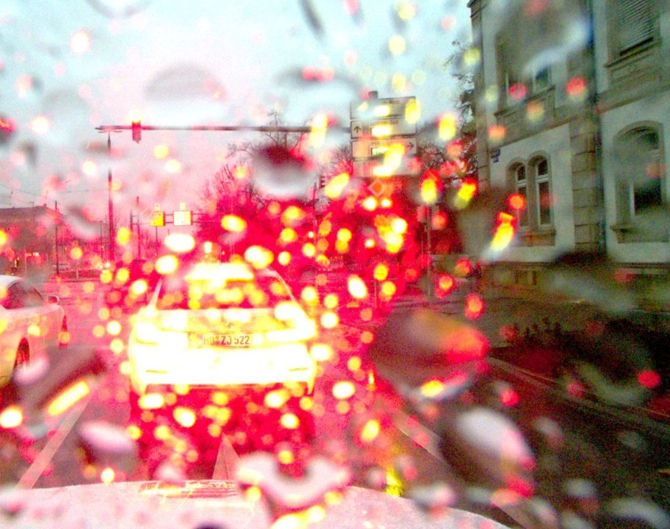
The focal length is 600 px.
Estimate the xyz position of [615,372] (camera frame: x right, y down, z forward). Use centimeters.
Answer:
(271, 109, 715)

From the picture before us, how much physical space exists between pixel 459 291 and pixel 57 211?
1485 inches

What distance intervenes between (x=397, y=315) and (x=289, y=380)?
34.7ft

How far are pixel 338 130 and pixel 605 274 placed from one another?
291 inches

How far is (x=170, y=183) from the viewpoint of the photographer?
220 feet

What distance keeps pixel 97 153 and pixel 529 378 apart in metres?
64.6

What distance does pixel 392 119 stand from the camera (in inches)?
696

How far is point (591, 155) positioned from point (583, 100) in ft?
4.23

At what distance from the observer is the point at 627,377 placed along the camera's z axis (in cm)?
717

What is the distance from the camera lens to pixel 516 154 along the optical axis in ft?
62.4

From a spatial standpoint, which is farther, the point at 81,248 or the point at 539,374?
the point at 81,248

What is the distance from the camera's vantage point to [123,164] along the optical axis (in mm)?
64967

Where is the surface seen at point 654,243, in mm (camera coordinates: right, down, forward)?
(6235, -442, 14518)

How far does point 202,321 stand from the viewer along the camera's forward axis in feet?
17.0

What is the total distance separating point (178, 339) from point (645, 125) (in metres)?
12.6

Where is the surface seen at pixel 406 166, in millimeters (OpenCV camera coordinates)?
(1729, -2725, 17754)

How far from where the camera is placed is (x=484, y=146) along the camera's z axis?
67.4 ft

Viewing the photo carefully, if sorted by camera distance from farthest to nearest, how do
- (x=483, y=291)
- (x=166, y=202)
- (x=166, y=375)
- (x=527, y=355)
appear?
(x=166, y=202)
(x=483, y=291)
(x=527, y=355)
(x=166, y=375)

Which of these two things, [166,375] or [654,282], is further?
[654,282]

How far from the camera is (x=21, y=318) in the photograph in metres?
5.98

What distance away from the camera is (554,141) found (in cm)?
1720

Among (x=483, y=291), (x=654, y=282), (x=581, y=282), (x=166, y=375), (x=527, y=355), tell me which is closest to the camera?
(x=166, y=375)

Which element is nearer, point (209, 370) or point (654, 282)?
point (209, 370)
